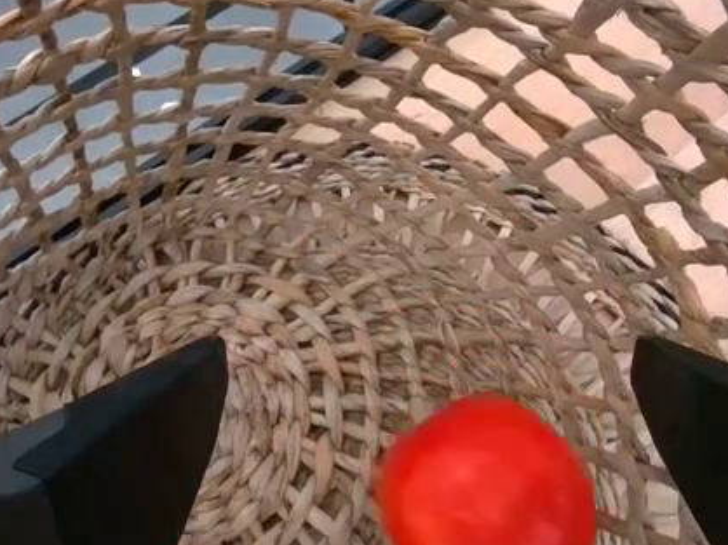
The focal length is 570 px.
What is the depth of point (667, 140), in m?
0.169
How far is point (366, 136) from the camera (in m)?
0.248
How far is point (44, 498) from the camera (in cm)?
5.8
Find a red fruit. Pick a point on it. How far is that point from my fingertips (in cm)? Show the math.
Where the fingertips would meet: pixel (429, 367), depth ~ 11.0 cm
Red fruit: pixel (488, 488), depth ~ 17.5 cm
Forward = object depth - fingertip depth = 17.5 - 11.0 = 6.5 cm
Right of the fingertips ~ 2.4 cm
Down from the fingertips ~ 4.9 cm
Total distance = sqrt(forward**2 + right**2 + down**2) = sqrt(6.5**2 + 2.4**2 + 4.9**2) = 8.5 cm
